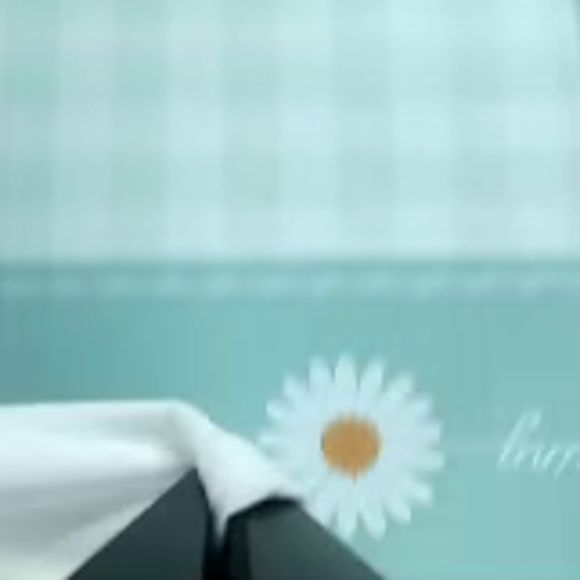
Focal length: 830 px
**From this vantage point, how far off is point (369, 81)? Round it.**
59 cm.

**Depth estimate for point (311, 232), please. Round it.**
57 cm.

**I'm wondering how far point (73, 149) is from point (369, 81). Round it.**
21 cm.

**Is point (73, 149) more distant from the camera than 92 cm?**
Nope.

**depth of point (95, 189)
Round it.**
57 cm.

